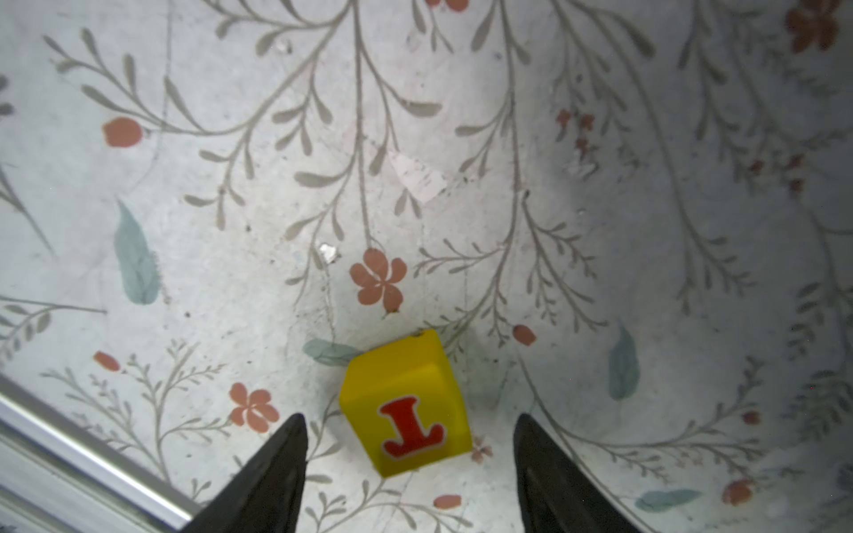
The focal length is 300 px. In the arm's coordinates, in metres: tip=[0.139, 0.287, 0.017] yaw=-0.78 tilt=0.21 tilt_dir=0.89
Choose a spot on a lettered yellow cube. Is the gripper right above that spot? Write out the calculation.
Lettered yellow cube: at (401, 396)
Where the gripper would land: (407, 432)
Error right in the image ~ -0.001 m
Error up in the image ~ 0.020 m
Image right, in the arm's axes = (cos(yaw), sin(yaw)) = (cos(-0.78), sin(-0.78)) = (0.711, -0.703)
Image up, in the arm's axes = (-sin(yaw), cos(yaw)) = (0.703, 0.711)
Move = error right * image right + error up * image up = -0.001 * (0.711, -0.703) + 0.020 * (0.703, 0.711) = (0.013, 0.015) m
Goal = tip + move = (0.139, 0.287) + (0.013, 0.015) = (0.152, 0.302) m
Length of the move = sqrt(0.013**2 + 0.015**2) = 0.01985 m
Lined up (within 0.02 m)? 0.01985 < 0.02, so yes
